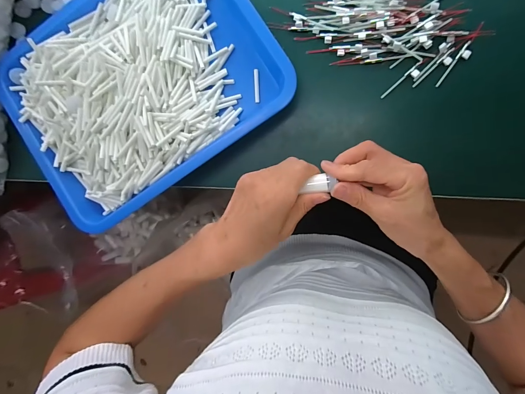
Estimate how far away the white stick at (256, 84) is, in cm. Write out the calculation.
Edge pixels: (256, 68), (257, 103)
Real size ≈ 4.3 cm
Size in the image = √((257 - 256)² + (103 - 68)²) = 35 px
Focal length ≈ 280 px
Depth = focal length · real size / size in the image = 280 · 4.3 / 35 = 34.4 cm
